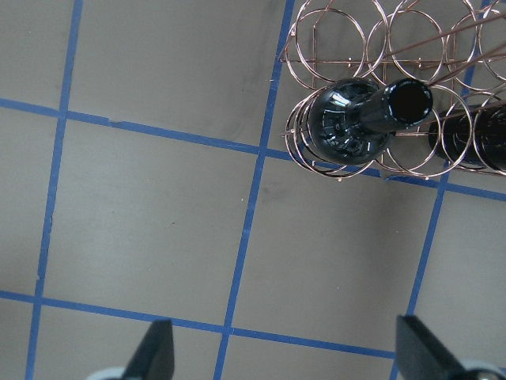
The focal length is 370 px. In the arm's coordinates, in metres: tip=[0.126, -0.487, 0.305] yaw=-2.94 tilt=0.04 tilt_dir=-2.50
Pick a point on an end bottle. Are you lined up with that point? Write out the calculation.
End bottle: at (356, 118)
Spot straight below the gripper: (255, 218)
Error right in the picture ≈ 0.067 m
Error up in the picture ≈ 0.102 m
Picture right, in the arm's axes = (cos(yaw), sin(yaw)) = (cos(-2.94), sin(-2.94)) = (-0.980, -0.200)
Picture up, in the arm's axes = (-sin(yaw), cos(yaw)) = (0.200, -0.980)
Move = error right × picture right + error up × picture up = 0.067 × (-0.980, -0.200) + 0.102 × (0.200, -0.980) = (-0.045, -0.113) m
Goal = tip + move = (0.126, -0.487) + (-0.045, -0.113) = (0.081, -0.600) m
Distance to move = √((-0.045)² + (-0.113)²) = 0.122 m
Lined up (within 0.02 m)? 0.122 ≥ 0.02, so no
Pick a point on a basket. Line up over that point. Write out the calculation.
Basket: at (341, 40)
Spot straight below the gripper: (255, 218)
Error right in the picture ≈ 0.106 m
Error up in the picture ≈ 0.216 m
Picture right, in the arm's axes = (cos(yaw), sin(yaw)) = (cos(-2.94), sin(-2.94)) = (-0.980, -0.200)
Picture up, in the arm's axes = (-sin(yaw), cos(yaw)) = (0.200, -0.980)
Move = error right × picture right + error up × picture up = 0.106 × (-0.980, -0.200) + 0.216 × (0.200, -0.980) = (-0.061, -0.233) m
Goal = tip + move = (0.126, -0.487) + (-0.061, -0.233) = (0.065, -0.720) m
Distance to move = √((-0.061)² + (-0.233)²) = 0.241 m
Already lined up (within 0.02 m)? 0.241 ≥ 0.02, so no
